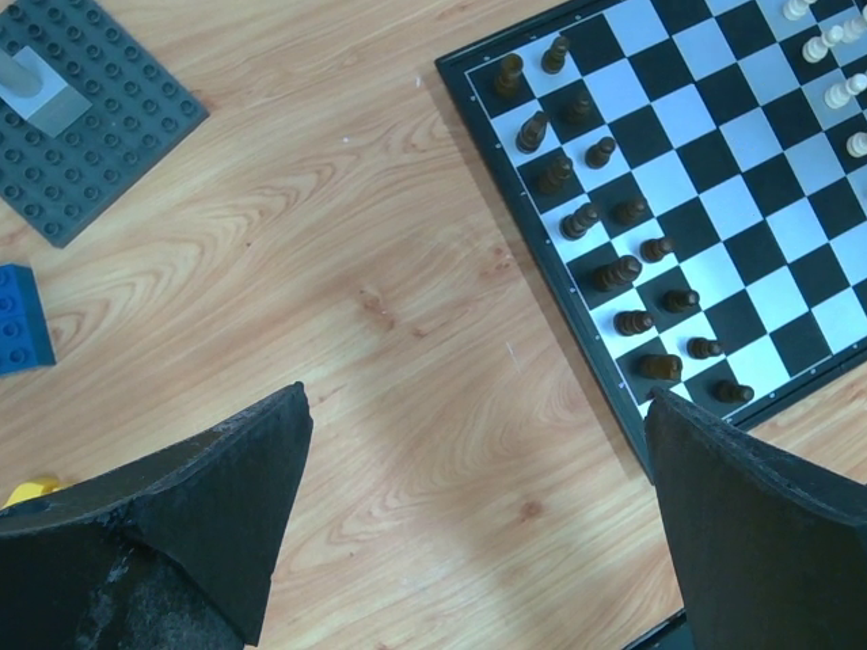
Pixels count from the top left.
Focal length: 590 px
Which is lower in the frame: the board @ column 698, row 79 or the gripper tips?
the gripper tips

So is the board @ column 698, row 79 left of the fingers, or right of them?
right

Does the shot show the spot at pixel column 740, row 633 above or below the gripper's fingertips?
below

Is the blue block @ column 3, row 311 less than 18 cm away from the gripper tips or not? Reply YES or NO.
NO

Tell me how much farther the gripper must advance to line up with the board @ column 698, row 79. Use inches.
12.2 in

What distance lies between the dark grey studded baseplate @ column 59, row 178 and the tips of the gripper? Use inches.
14.1 in

